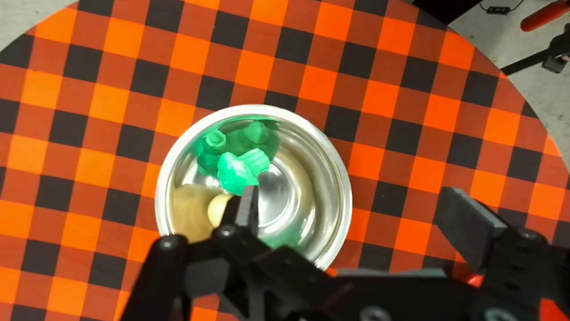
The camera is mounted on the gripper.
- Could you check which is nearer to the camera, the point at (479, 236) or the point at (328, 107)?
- Between the point at (479, 236) and the point at (328, 107), the one closer to the camera is the point at (479, 236).
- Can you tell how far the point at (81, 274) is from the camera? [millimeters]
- In camera coordinates, the point at (81, 274) has a depth of 406 mm.
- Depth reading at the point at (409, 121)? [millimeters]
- The range from the camera to the point at (409, 121) is 413 mm.
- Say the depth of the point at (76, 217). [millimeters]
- The z-distance from the camera to the point at (76, 217) is 405 mm.
